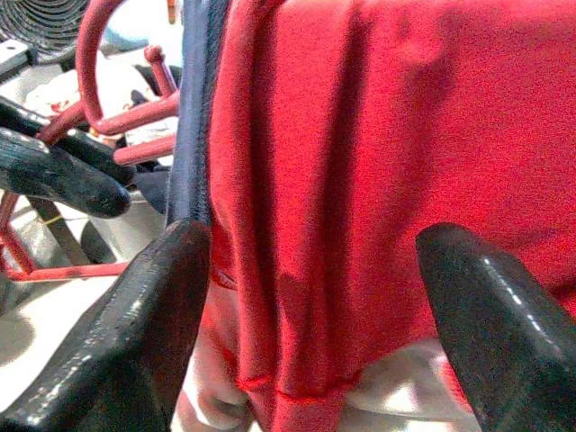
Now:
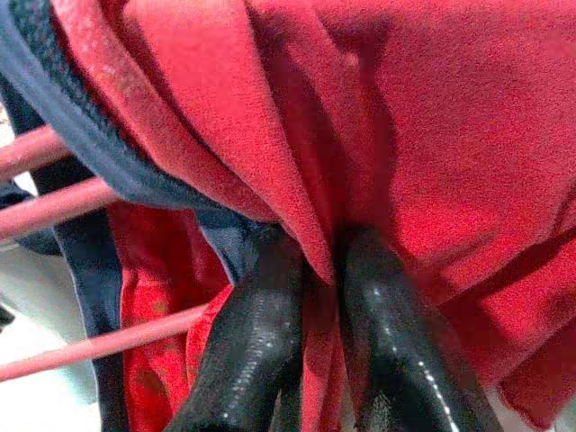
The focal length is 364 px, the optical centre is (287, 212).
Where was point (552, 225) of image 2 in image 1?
out of view
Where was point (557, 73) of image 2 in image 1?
out of view
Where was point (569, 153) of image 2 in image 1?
out of view
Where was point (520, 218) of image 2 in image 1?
out of view
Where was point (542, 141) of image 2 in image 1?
out of view
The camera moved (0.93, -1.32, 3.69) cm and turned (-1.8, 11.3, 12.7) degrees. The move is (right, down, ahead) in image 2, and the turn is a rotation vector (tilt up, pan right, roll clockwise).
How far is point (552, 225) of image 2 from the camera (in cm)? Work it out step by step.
Match in image 1: out of view, so can't triangulate
Estimated depth ≈ 8.9 cm
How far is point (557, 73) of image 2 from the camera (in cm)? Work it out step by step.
Match in image 1: out of view, so can't triangulate
Estimated depth ≈ 7.3 cm
